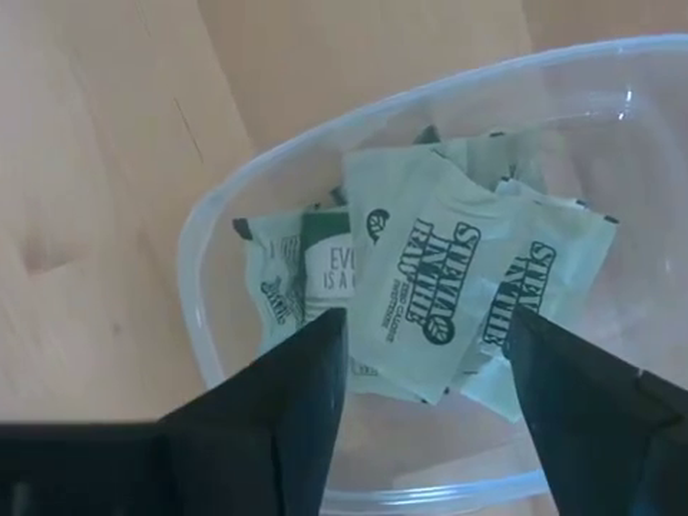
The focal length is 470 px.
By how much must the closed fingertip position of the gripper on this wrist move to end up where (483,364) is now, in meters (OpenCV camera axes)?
(0.018, 0.011, 0.017)

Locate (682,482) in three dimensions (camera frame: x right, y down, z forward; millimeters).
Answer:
(39, 26, 49)

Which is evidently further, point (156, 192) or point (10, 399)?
point (10, 399)

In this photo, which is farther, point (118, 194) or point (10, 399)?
point (10, 399)

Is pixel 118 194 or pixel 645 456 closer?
pixel 645 456

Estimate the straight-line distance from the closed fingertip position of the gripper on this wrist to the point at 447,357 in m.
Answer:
0.02

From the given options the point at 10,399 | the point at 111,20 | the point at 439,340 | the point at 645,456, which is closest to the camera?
the point at 645,456

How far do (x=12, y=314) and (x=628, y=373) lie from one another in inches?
7.96

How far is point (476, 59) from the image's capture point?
0.14 m

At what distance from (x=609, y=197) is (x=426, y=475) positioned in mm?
115

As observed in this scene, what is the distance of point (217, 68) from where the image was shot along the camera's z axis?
0.507ft

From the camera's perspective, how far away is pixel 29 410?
0.19m

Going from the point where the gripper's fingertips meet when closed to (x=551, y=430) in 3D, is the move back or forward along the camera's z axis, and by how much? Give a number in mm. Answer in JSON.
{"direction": "back", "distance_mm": 27}

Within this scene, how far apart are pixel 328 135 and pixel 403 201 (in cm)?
2.6

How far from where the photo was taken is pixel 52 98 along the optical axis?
0.17 meters

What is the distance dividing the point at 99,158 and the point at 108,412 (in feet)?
0.31

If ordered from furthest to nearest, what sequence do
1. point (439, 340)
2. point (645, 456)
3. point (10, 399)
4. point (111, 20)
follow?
point (10, 399) > point (111, 20) > point (439, 340) > point (645, 456)

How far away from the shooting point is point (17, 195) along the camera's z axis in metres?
0.17

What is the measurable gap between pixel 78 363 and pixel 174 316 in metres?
0.04

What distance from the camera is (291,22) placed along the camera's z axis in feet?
0.48

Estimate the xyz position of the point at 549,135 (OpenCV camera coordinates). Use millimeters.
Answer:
(64, -38, 140)

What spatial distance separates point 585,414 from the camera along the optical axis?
0.227ft

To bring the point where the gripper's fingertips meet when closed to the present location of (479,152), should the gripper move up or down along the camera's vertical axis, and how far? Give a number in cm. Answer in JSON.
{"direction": "up", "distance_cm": 4.8}

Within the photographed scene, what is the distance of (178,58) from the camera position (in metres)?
0.16

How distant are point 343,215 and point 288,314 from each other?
0.107 feet

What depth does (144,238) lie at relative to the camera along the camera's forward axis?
16.9cm

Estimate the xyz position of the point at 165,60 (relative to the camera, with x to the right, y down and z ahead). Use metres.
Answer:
(-0.058, -0.064, 0.157)
